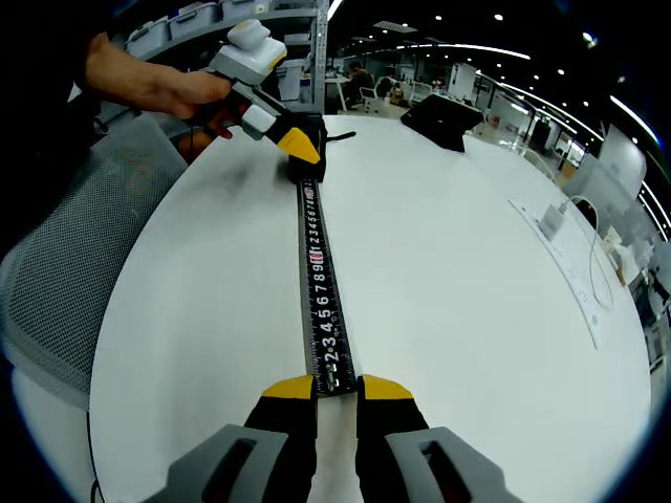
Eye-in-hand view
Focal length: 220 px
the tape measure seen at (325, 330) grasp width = 24 mm.
